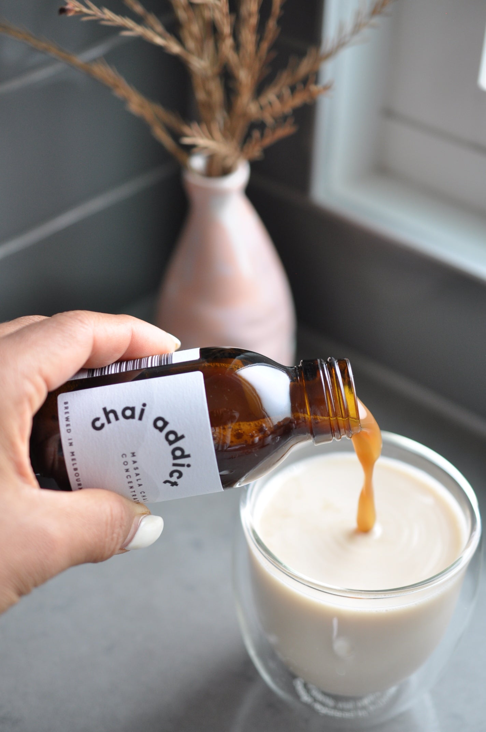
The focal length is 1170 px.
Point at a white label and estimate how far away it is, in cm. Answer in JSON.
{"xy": [140, 438], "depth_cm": 41.1}
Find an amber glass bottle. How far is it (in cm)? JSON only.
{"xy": [186, 421], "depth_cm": 40.9}
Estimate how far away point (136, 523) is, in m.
0.436
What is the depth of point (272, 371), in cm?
43.6
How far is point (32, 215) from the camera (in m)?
0.605
